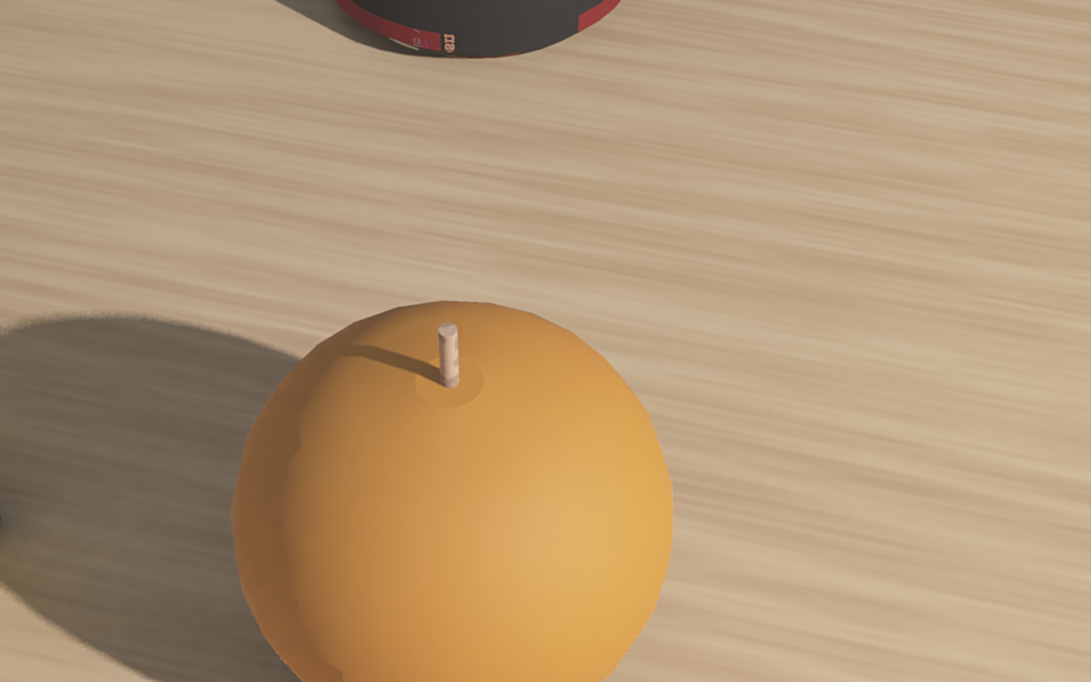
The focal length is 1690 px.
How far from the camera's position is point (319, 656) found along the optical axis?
0.750 feet

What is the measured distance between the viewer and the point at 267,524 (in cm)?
22.9

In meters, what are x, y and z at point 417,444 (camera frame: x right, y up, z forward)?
(-0.017, -0.014, 0.222)

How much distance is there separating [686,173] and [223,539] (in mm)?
126

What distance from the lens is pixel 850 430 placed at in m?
0.303

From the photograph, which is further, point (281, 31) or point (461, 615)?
point (281, 31)

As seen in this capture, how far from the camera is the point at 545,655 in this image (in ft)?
0.742

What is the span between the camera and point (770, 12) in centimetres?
38.9

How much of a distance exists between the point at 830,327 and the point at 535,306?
0.056 m

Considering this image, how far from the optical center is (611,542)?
0.227 meters

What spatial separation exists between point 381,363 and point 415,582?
0.032 m

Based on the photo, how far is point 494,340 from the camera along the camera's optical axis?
236 millimetres

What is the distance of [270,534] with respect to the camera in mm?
228

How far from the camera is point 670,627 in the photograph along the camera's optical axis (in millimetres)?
273

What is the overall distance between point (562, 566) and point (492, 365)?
29 mm

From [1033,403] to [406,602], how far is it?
5.54 inches

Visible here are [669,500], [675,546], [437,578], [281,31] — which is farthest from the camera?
[281,31]

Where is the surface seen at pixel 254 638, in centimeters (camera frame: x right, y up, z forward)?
(-4.7, -4.8, 27.0)

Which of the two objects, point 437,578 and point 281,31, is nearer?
point 437,578

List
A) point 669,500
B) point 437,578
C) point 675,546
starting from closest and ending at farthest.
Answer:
point 437,578 < point 669,500 < point 675,546

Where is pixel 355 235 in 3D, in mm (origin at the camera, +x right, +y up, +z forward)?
(-38, 21, 335)
